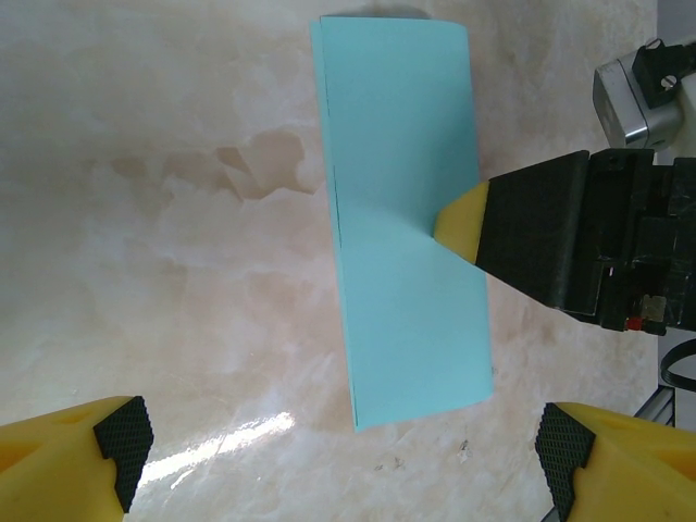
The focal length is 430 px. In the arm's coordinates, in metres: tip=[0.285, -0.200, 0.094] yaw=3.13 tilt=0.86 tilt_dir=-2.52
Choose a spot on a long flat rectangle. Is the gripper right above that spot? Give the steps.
Long flat rectangle: at (404, 218)
Where the gripper would land: (190, 361)
Error right in the picture: about 0.112 m
Error up in the picture: about 0.060 m
Picture right, in the arm's axes = (cos(yaw), sin(yaw)) = (cos(3.13), sin(3.13)) = (-1.000, 0.012)
Picture up, in the arm's axes = (-sin(yaw), cos(yaw)) = (-0.012, -1.000)
Move = error right * picture right + error up * picture up = 0.112 * (-1.000, 0.012) + 0.060 * (-0.012, -1.000) = (-0.113, -0.059) m
Target = tip + move = (0.285, -0.200) + (-0.113, -0.059) = (0.172, -0.259) m
Length of the move = sqrt((-0.113)^2 + (-0.059)^2) = 0.127 m
Lined up (within 0.02 m)? 0.127 >= 0.02, so no
